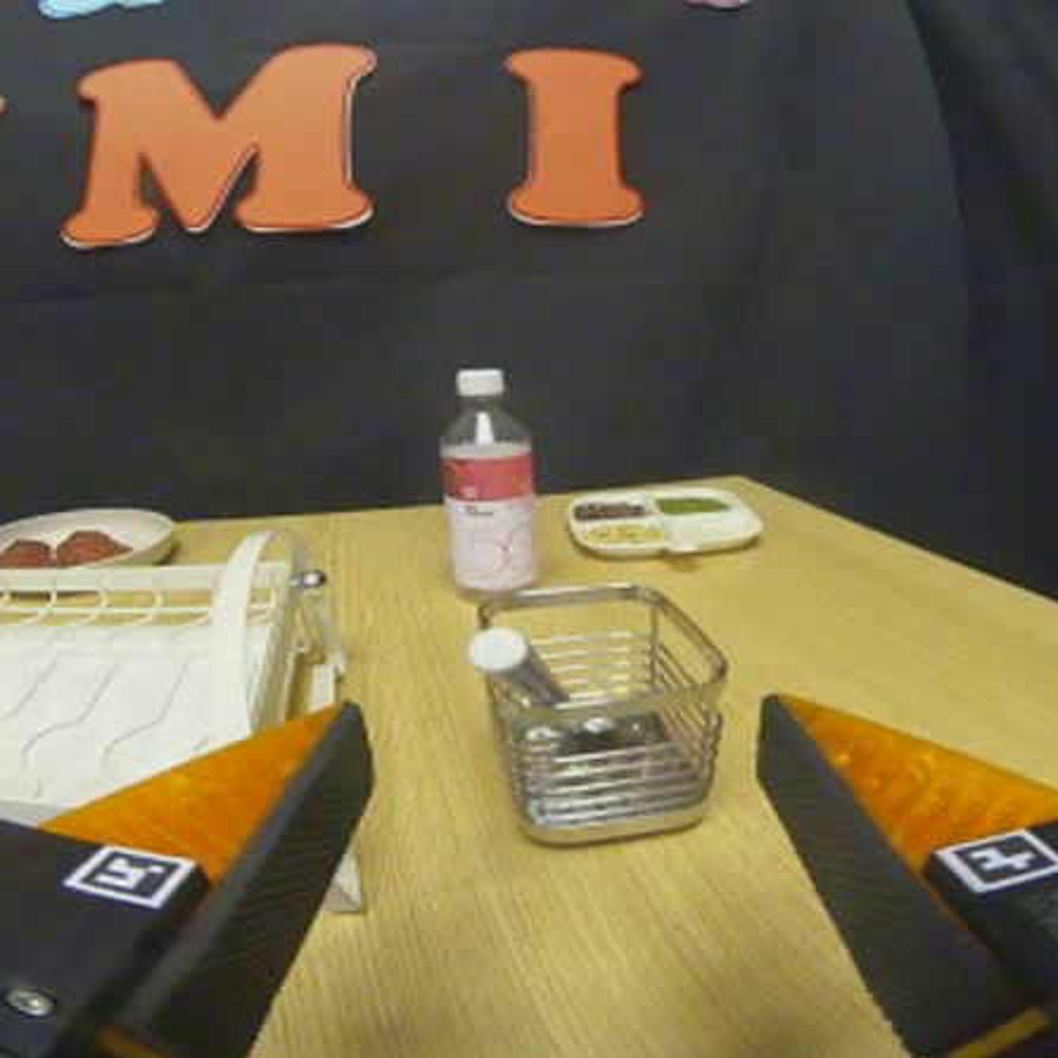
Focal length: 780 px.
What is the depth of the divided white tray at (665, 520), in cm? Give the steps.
Real size ~ 16.8 cm
Edges: (565, 526), (760, 517)
Apparent size = sqrt((760 - 565)**2 + (526 - 517)**2) = 195 px
Depth = focal length * real size / apparent size = 780 * 16.8 / 195 = 67.2 cm
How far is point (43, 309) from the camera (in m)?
0.719
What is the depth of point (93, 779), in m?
0.271
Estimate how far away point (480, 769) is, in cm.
30.7
